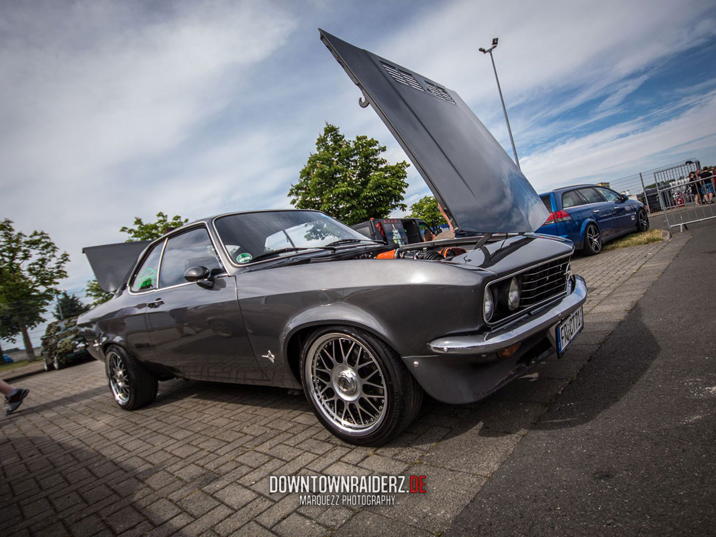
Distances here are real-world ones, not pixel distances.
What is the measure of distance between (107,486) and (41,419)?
10.6 feet

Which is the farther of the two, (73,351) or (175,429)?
(73,351)

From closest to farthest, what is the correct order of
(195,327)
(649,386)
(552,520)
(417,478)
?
(552,520) < (417,478) < (649,386) < (195,327)

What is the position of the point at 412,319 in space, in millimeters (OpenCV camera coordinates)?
(274, 256, 2096)

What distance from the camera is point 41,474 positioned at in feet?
9.86

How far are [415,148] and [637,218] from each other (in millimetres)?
9890

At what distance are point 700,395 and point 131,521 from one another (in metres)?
3.05

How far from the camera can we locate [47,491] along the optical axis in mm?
2671

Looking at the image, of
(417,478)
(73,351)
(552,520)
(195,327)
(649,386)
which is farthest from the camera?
(73,351)

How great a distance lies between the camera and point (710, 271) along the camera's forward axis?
5.07 metres

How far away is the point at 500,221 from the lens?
303 cm

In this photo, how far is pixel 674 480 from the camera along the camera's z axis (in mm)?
1627

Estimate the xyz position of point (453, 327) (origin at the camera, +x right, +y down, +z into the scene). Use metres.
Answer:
(0.47, 0.29, 2.05)

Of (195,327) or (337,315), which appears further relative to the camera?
(195,327)

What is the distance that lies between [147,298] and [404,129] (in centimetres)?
276

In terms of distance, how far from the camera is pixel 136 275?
4.22 metres

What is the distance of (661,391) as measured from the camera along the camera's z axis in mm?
2393

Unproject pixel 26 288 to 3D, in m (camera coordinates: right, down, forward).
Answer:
(-16.38, 0.97, 19.96)

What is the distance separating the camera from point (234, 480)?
232cm

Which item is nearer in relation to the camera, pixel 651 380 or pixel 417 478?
pixel 417 478

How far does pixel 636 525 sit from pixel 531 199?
115 inches

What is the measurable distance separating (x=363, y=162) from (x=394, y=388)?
26.1 m

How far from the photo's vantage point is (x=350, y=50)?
3023 mm
